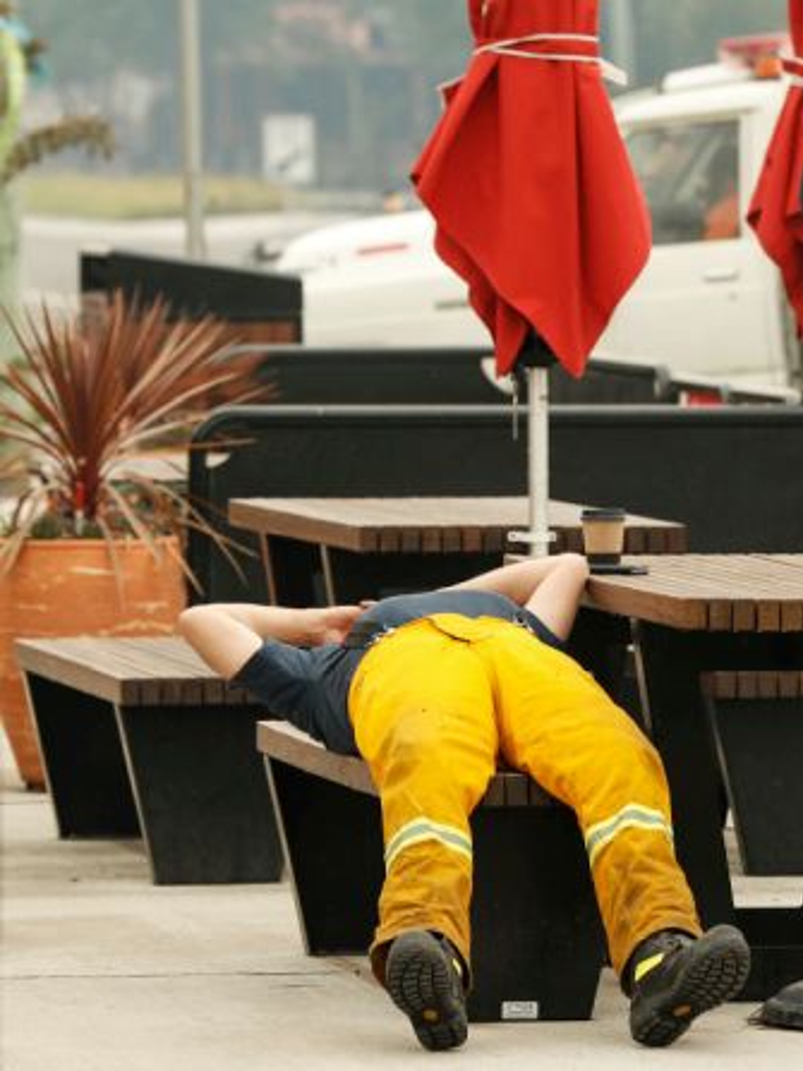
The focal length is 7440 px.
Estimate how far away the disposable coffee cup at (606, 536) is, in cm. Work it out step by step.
Opposite edges: (603, 508), (603, 564)
Actual size ≈ 11.4 cm
Size in pixels = 564 - 508 = 56 px
Distance from the camera = focal length * actual size / size in pixels = 7440 * 11.4 / 56 = 1514.6 cm
